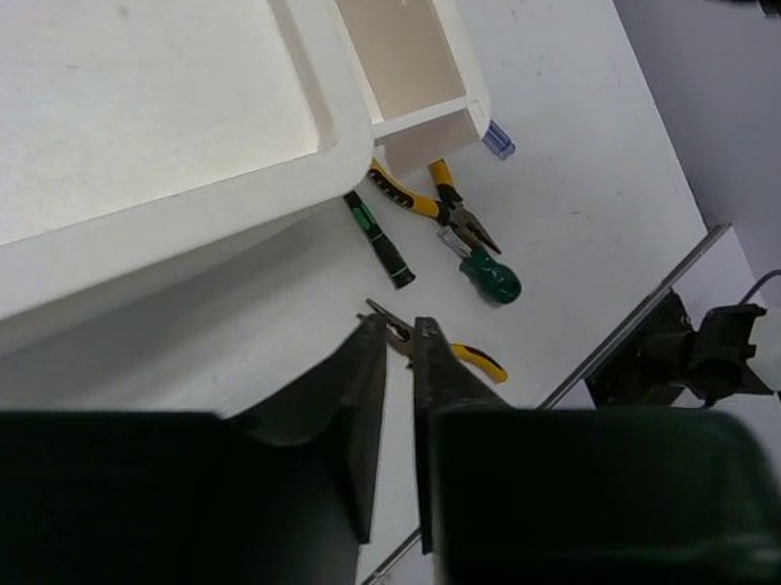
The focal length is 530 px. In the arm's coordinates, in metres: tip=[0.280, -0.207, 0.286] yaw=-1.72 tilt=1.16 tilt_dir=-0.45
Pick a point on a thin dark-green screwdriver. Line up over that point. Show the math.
Thin dark-green screwdriver: at (385, 250)
Spot straight below the gripper: (204, 350)
Offset right in the image ≈ 0.138 m
Offset up in the image ≈ 0.086 m
Image right, in the arm's axes = (cos(yaw), sin(yaw)) = (cos(-1.72), sin(-1.72)) = (-0.149, -0.989)
Image up, in the arm's axes = (-sin(yaw), cos(yaw)) = (0.989, -0.149)
Move = offset right * image right + offset up * image up = 0.138 * (-0.149, -0.989) + 0.086 * (0.989, -0.149) = (0.064, -0.149) m
New position = tip + move = (0.280, -0.207) + (0.064, -0.149) = (0.344, -0.356) m
Length of the move = sqrt(0.064^2 + (-0.149)^2) = 0.162 m
Lined up to begin with (within 0.02 m)? 0.162 >= 0.02, so no
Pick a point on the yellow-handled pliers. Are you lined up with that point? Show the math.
Yellow-handled pliers: at (400, 333)
Spot straight below the gripper: (204, 350)
Offset right in the image ≈ 0.158 m
Offset up in the image ≈ 0.018 m
Image right, in the arm's axes = (cos(yaw), sin(yaw)) = (cos(-1.72), sin(-1.72)) = (-0.149, -0.989)
Image up, in the arm's axes = (-sin(yaw), cos(yaw)) = (0.989, -0.149)
Move = offset right * image right + offset up * image up = 0.158 * (-0.149, -0.989) + 0.018 * (0.989, -0.149) = (-0.006, -0.159) m
New position = tip + move = (0.280, -0.207) + (-0.006, -0.159) = (0.274, -0.366) m
Length of the move = sqrt((-0.006)^2 + (-0.159)^2) = 0.159 m
Lined up (within 0.02 m)? 0.159 >= 0.02, so no
